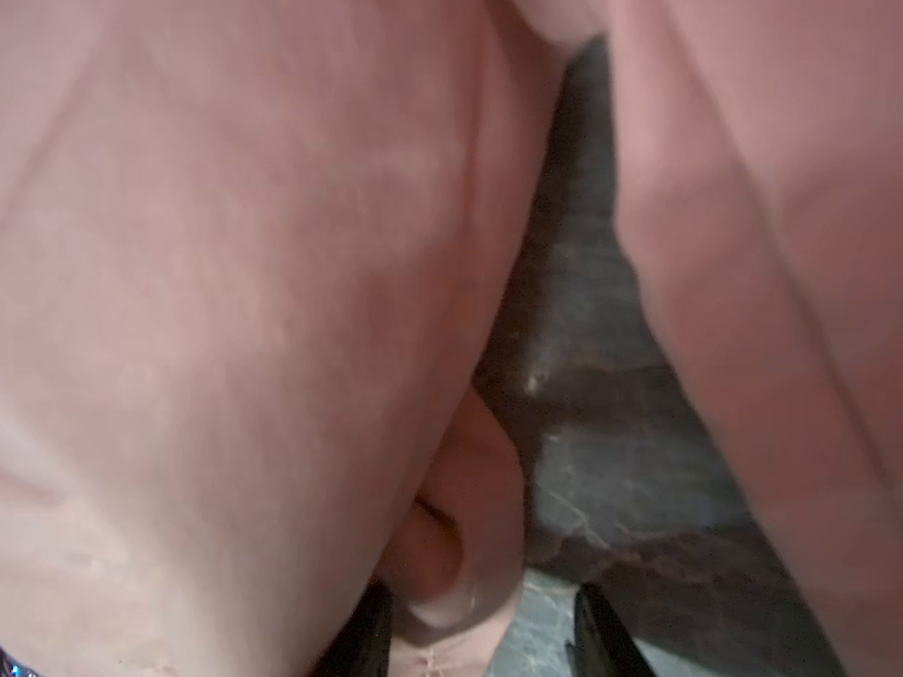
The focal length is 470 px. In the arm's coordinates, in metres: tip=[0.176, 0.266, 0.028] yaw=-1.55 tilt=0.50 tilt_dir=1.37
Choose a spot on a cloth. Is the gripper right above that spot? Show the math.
Cloth: pixel (173, 169)
Spot straight below the gripper: (470, 616)
Offset right in the picture ≈ -0.020 m
Offset up in the picture ≈ 0.079 m
Picture right, in the arm's axes = (cos(yaw), sin(yaw)) = (cos(-1.55), sin(-1.55)) = (0.021, -1.000)
Picture up, in the arm's axes = (-sin(yaw), cos(yaw)) = (1.000, 0.021)
Move = offset right × picture right + offset up × picture up = -0.020 × (0.021, -1.000) + 0.079 × (1.000, 0.021) = (0.079, 0.022) m
New position = tip + move = (0.176, 0.266) + (0.079, 0.022) = (0.255, 0.288) m
Length of the move = √(0.079² + 0.022²) = 0.082 m
Lined up (within 0.02 m)? 0.082 ≥ 0.02, so no
